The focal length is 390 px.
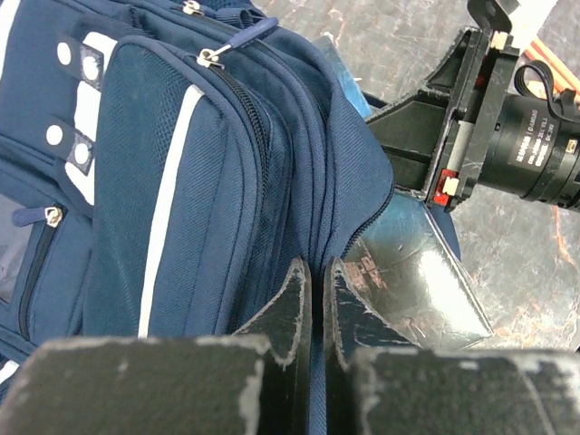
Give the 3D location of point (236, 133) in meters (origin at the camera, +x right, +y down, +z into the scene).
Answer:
(-0.019, -0.031, 0.146)

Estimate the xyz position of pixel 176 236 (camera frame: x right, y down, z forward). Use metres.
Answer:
(-0.045, 0.008, 0.160)

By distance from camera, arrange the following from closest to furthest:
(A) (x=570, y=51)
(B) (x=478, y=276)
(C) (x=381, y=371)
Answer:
(C) (x=381, y=371), (B) (x=478, y=276), (A) (x=570, y=51)

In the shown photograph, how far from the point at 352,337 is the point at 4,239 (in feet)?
0.930

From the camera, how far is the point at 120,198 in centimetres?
17.9

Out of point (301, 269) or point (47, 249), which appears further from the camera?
point (47, 249)

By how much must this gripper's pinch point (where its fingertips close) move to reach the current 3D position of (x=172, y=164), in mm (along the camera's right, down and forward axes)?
(-58, -40, 11)

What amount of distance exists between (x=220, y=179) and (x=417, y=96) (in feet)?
0.436

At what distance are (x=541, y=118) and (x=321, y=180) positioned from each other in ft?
0.467

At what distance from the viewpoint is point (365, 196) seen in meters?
0.145

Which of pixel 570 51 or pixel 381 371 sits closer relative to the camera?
pixel 381 371

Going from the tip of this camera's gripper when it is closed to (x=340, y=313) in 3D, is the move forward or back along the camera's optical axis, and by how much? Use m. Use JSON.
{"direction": "back", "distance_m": 0.057}

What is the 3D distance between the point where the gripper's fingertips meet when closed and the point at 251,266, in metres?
0.026

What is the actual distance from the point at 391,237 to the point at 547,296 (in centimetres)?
27.2

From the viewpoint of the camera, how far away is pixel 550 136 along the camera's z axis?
195 millimetres

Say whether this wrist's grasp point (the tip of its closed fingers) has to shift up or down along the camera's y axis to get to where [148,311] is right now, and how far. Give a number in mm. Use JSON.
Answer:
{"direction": "down", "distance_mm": 20}

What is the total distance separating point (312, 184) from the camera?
0.473ft

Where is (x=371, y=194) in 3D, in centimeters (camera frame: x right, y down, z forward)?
(3.1, -0.9, 14.6)

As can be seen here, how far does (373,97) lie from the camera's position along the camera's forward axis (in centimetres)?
43.0

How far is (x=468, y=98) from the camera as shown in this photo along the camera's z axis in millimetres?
201

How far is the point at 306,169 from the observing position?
0.146 metres

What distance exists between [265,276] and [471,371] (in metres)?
0.126

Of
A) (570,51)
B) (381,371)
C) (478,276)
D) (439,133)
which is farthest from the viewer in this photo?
(570,51)

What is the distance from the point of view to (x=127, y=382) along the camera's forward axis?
3.3cm

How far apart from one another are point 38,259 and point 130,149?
0.464 ft

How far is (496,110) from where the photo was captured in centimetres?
19.4

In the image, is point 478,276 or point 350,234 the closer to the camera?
point 350,234
